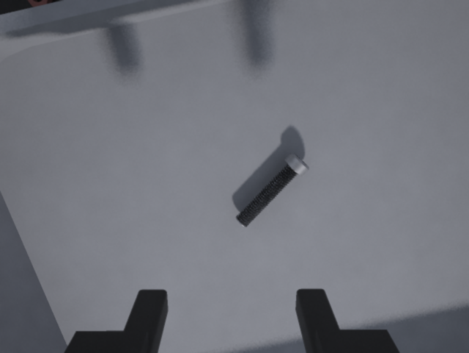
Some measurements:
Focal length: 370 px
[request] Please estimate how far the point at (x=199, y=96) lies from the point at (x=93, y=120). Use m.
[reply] approx 0.052m
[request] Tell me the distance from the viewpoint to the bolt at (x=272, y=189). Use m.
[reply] Maybe 0.185m.
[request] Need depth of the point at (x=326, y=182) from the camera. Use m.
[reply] Close to 0.194m.
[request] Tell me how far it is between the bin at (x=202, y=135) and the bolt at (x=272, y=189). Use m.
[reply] It's about 0.044m.
